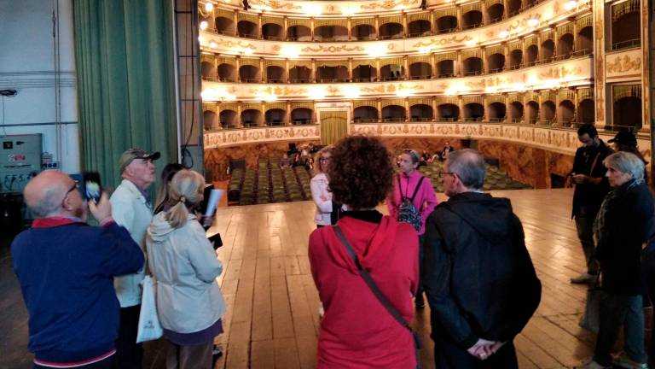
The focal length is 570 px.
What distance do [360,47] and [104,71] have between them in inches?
1068

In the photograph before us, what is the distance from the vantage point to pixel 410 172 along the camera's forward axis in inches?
186

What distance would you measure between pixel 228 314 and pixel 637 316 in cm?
326

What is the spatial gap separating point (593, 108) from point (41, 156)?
1939cm

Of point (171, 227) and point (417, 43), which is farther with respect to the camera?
point (417, 43)

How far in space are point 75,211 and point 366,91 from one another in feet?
99.3

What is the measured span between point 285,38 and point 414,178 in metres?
27.2

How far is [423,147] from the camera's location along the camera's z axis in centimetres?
3086

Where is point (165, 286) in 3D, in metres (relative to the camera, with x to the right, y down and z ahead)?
(-0.86, 0.54, 3.01)

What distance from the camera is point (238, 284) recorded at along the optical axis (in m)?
6.14

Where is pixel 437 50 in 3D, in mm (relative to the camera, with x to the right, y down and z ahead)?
(5792, -7000, 29766)

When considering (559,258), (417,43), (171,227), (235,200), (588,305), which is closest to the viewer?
(171,227)

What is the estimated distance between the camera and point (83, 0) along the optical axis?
5359 millimetres

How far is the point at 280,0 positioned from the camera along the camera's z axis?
99.1 ft

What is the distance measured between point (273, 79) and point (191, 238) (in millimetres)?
30085

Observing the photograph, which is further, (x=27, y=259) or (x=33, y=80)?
(x=33, y=80)

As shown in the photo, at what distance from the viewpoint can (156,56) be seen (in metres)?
5.76

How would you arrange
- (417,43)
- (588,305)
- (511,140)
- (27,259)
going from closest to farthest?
1. (27,259)
2. (588,305)
3. (511,140)
4. (417,43)

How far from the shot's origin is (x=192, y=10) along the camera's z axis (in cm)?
722

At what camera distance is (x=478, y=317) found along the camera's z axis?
258cm

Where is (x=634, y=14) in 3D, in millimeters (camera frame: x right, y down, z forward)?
(9361, -5181, 17281)

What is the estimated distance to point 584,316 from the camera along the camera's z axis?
4.28m

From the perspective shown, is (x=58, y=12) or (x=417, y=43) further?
(x=417, y=43)
